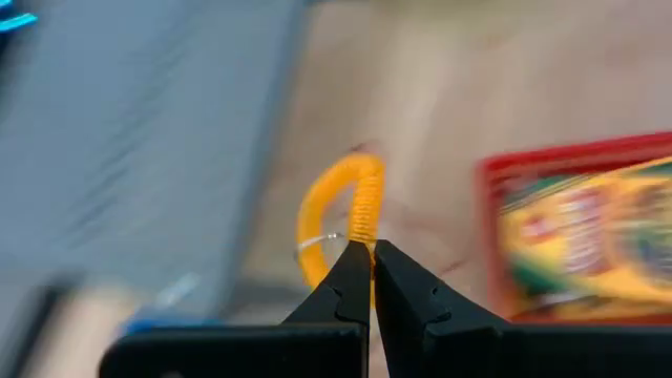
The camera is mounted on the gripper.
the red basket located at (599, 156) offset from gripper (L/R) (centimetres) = 14.7 to the right
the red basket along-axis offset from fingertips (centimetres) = 10.3
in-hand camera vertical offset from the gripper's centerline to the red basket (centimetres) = 0.6 up
